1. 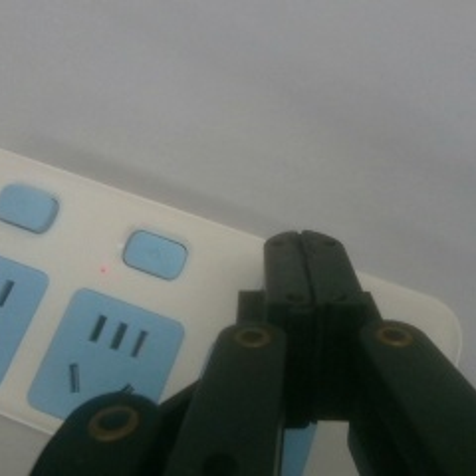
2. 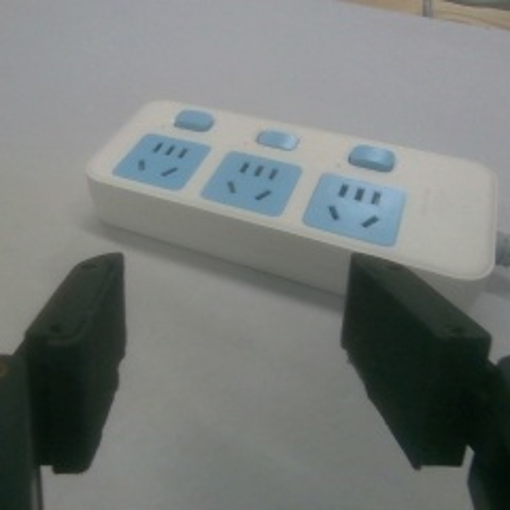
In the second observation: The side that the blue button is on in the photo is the right.
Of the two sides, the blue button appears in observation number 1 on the left.
